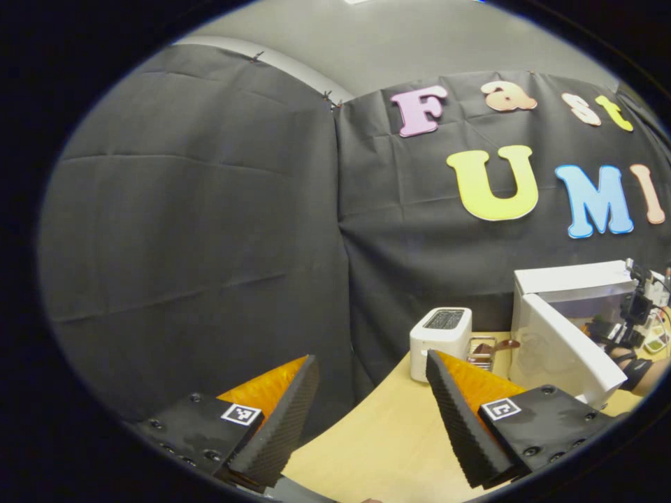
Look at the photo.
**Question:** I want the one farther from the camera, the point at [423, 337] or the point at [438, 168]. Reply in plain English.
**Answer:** Looks like the point at [438, 168].

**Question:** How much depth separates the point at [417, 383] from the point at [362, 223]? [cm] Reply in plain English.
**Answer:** That's about 47.1 centimetres.

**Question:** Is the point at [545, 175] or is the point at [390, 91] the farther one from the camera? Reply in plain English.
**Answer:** The point at [390, 91], I'd say.

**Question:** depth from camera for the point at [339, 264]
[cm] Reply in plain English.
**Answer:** About 93.4 centimetres.

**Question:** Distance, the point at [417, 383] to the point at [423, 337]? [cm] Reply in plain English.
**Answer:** 17.8 centimetres

